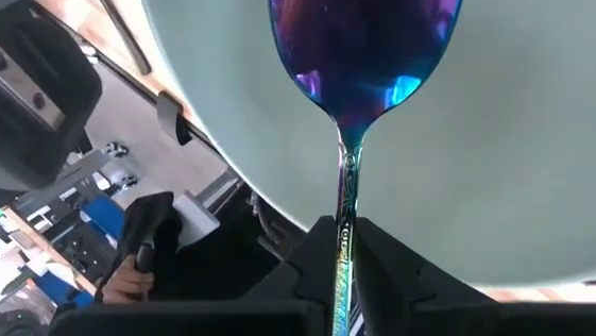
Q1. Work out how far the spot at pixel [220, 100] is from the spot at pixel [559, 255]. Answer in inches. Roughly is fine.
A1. 5 in.

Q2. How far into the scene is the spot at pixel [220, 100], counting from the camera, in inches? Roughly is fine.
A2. 6 in.

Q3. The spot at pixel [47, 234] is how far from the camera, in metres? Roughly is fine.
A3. 2.99 m.

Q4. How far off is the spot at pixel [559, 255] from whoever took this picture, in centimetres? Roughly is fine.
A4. 8 cm.

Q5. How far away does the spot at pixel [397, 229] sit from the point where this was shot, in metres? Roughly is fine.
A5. 0.13 m.

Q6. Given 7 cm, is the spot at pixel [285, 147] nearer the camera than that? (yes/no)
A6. No.

